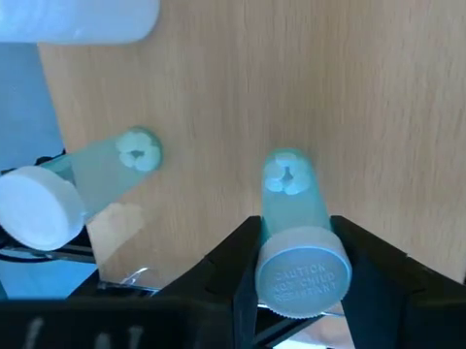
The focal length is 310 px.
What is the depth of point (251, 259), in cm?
7.2
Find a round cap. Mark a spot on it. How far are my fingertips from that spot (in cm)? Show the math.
Where the fingertips would meet: at (301, 224), depth: about 10.9 cm
Round cap: at (36, 203), depth: about 9.3 cm
Ahead = object depth - fingertip depth = 9.3 - 10.9 = -1.6 cm
Right of the fingertips: about -8.1 cm
Down from the fingertips: about -0.9 cm
Total distance = sqrt(ahead^2 + right^2 + down^2) = sqrt((-1.6)^2 + (-8.1)^2 + (-0.9)^2) = 8.3 cm
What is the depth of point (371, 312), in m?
0.077
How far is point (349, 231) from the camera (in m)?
0.089
